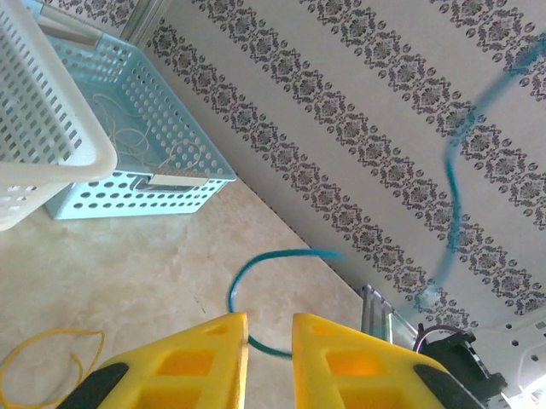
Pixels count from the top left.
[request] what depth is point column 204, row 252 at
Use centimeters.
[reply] approximately 41.9 cm
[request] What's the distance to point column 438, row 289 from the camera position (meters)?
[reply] approximately 0.666 m
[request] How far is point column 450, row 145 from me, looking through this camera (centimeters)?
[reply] approximately 59.8 cm
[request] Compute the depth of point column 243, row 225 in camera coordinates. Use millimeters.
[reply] approximately 534 mm
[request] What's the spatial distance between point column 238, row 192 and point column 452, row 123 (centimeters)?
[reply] approximately 39.9 cm
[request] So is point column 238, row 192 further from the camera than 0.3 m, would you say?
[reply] yes
